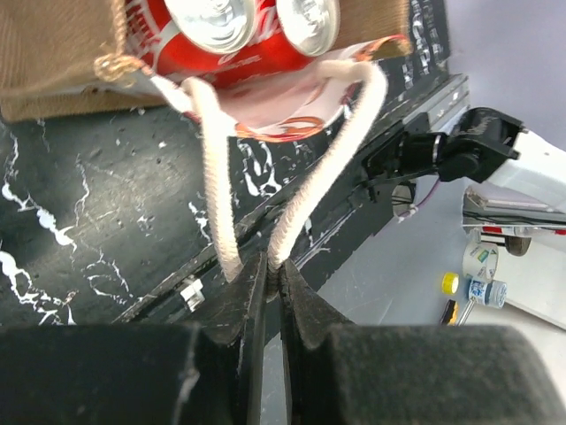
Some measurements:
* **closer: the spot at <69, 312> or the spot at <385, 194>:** spot at <69, 312>
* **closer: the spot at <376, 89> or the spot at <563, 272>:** spot at <376, 89>
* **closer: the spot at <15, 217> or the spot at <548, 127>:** spot at <15, 217>
